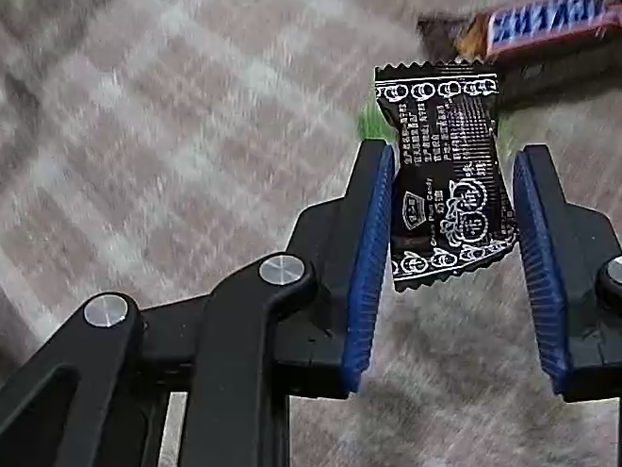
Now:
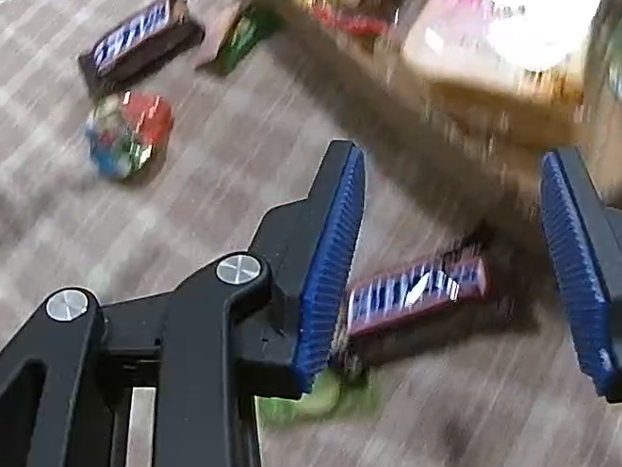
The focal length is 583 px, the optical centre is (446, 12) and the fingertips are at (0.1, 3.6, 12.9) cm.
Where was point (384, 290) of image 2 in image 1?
[529, 15]
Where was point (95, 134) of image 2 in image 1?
out of view
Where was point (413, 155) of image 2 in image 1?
out of view
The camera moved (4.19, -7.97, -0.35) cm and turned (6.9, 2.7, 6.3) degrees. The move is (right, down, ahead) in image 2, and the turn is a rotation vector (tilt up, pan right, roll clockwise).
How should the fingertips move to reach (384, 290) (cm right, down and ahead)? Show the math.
Match in image 1: (529, 15)
Lens distortion: too large to triangulate
Depth by eye: about 19.3 cm
Right of the camera: about -2.2 cm
Down from the camera: about 10.0 cm
Offset = (right, down, depth) - fingertips = (-2.2, 10.0, 19.3) - (0.1, 3.6, 12.9) = (-2.3, 6.4, 6.4) cm
Would closing now pinch that exact spot? no
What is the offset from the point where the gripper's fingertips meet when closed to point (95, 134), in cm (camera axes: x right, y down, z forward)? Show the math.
Match in image 1: out of view, so can't triangulate
Depth by eye: about 24.3 cm
Right of the camera: about -17.1 cm
Down from the camera: about 5.9 cm
Offset = (right, down, depth) - fingertips = (-17.1, 5.9, 24.3) - (0.1, 3.6, 12.9) = (-17.2, 2.3, 11.4) cm
Would closing now pinch that exact spot? no
